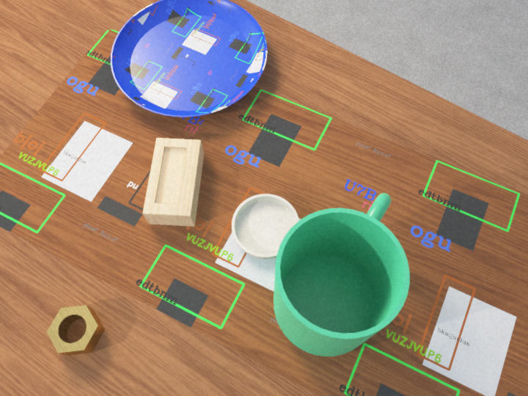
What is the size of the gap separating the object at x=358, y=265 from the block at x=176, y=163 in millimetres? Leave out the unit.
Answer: 83
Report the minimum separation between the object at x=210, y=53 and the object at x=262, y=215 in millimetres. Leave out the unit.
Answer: 87
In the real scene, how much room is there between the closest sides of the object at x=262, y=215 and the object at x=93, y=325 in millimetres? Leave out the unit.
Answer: 119
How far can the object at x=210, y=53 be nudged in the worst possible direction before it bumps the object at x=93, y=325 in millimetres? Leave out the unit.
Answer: 173
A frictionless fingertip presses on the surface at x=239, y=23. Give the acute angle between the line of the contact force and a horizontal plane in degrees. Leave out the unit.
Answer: 53
